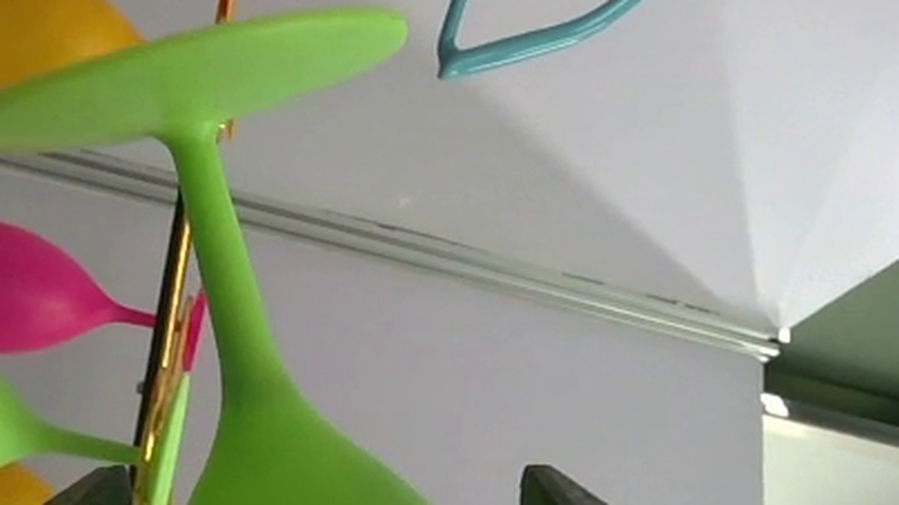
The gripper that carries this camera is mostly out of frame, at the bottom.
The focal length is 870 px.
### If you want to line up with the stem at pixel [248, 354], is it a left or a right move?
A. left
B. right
A. left

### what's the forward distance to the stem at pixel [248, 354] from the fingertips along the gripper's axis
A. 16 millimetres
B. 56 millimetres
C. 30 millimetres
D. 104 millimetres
A. 16 millimetres

